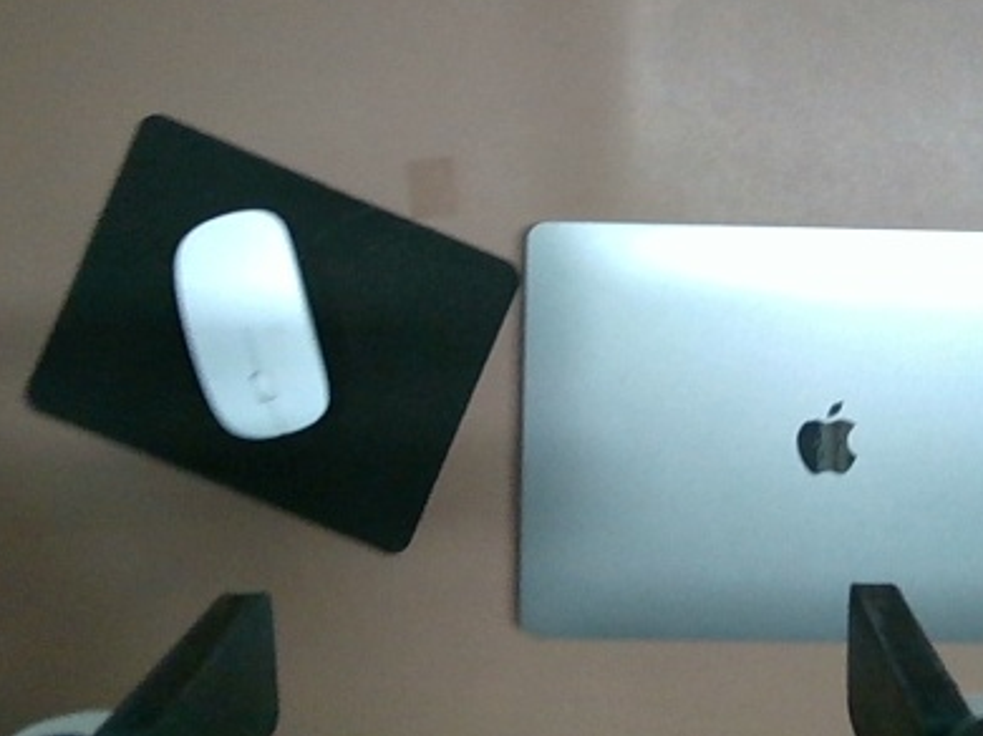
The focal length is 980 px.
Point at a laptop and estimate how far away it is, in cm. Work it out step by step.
Position in the image: (780, 417)
Opposite edges: (815, 639), (824, 231)
Span in the image = sqrt((824 - 815)**2 + (639 - 231)**2) = 408 px
True span ~ 21.0 cm
Distance = focal length * true span / span in the image = 980 * 21.0 / 408 = 50.4 cm
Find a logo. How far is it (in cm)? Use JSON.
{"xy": [825, 437], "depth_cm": 49.6}
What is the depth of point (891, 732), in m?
0.124
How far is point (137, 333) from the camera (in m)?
0.487
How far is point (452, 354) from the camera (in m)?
0.493
